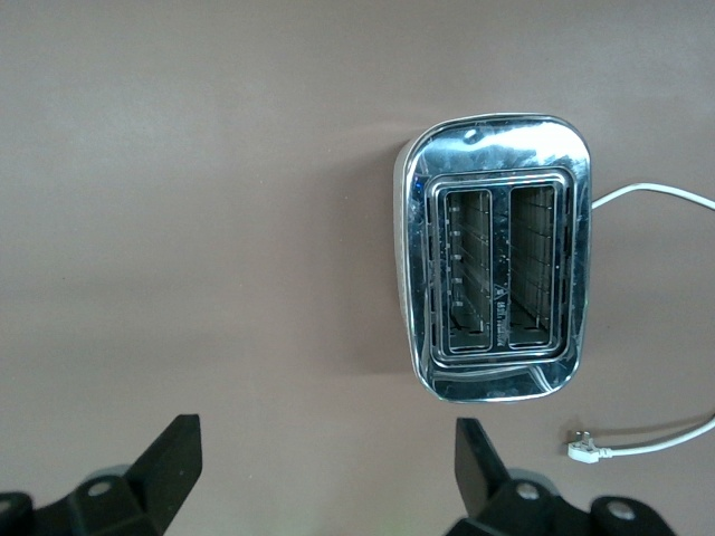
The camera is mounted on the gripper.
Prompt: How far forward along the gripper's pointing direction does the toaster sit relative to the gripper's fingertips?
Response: About 20.0 cm.

